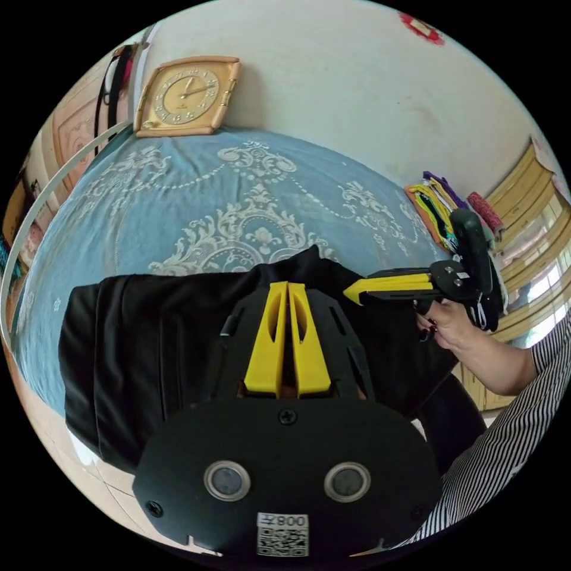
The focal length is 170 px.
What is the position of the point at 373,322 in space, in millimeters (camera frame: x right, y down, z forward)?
(216, 81, 384)

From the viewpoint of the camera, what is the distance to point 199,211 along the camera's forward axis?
1.340 feet

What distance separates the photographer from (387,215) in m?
0.769

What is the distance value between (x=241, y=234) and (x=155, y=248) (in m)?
0.226

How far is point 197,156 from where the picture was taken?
510 mm

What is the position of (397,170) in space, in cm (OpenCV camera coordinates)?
(95.3, -103.8, 103.8)

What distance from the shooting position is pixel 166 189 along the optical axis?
0.401 m

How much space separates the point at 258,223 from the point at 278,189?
0.210 m

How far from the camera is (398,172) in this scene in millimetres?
1056

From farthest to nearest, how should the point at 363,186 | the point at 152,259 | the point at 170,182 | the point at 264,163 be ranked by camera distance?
the point at 363,186 → the point at 264,163 → the point at 170,182 → the point at 152,259

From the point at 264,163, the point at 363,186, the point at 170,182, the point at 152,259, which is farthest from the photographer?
the point at 363,186

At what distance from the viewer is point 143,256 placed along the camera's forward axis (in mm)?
307

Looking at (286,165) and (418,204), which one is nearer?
(286,165)

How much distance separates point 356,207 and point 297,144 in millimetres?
596

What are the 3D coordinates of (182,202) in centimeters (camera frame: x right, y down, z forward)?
(-31.5, -26.2, 40.2)

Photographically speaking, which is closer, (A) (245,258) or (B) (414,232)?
(A) (245,258)

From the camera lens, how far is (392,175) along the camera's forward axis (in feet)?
3.553

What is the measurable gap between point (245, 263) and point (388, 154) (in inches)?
58.11

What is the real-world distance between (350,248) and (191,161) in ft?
2.327

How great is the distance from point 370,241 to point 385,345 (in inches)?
16.08

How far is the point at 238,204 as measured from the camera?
0.461 m

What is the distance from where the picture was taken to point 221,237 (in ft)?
1.303

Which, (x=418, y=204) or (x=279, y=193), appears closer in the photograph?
(x=279, y=193)
